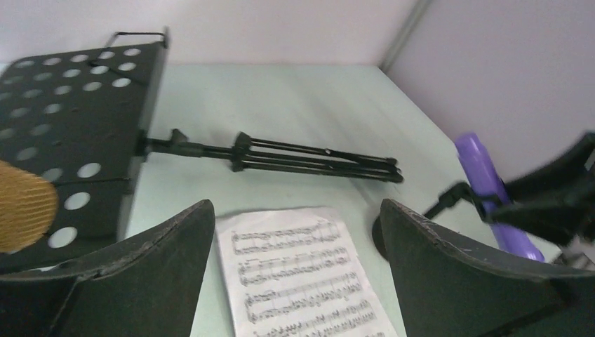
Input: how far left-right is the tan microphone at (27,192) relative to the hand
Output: 14 cm to the left
